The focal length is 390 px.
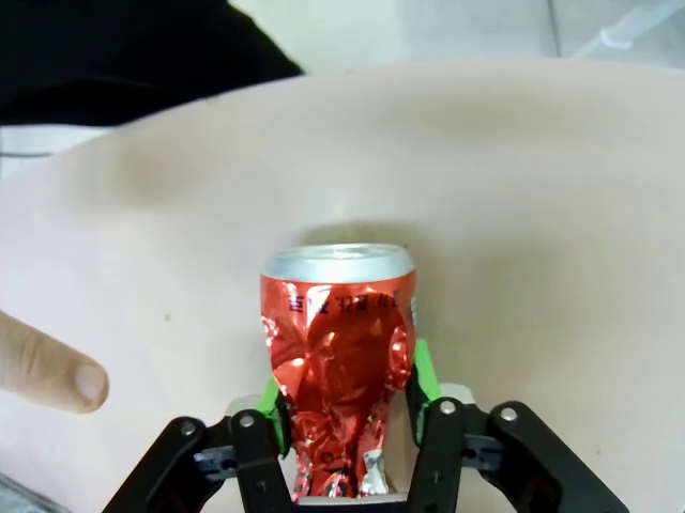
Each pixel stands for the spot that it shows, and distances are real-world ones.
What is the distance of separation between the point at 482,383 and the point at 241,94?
0.159 metres

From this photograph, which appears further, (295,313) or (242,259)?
(242,259)

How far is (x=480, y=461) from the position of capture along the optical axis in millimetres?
97

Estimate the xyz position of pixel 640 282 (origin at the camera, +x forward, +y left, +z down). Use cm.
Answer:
(13.4, -13.0, 0.7)

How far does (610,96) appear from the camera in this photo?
0.122 meters

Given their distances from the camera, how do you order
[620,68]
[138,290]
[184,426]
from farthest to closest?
[138,290] → [620,68] → [184,426]

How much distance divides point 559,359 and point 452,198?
0.084 meters

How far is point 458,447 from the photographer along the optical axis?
87 millimetres

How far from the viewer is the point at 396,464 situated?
16.9 centimetres

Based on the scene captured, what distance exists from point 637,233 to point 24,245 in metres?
0.329

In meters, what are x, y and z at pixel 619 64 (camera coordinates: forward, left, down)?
(0.119, -0.119, -0.086)

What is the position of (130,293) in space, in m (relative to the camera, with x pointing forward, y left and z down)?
(0.176, 0.105, 0.013)

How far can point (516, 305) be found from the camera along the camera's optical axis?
0.146 m

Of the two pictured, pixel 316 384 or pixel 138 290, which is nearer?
pixel 316 384

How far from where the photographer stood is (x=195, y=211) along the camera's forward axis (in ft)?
0.530

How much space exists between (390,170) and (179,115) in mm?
96

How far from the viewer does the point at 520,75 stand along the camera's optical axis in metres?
0.129

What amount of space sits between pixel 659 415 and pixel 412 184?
17.5 centimetres

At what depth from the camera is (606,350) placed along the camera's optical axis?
0.465ft

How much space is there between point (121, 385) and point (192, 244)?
0.099 meters

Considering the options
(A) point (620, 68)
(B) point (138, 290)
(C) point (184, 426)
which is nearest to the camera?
(C) point (184, 426)

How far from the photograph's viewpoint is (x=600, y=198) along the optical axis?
13.2 cm

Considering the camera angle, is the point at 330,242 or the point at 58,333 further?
the point at 58,333
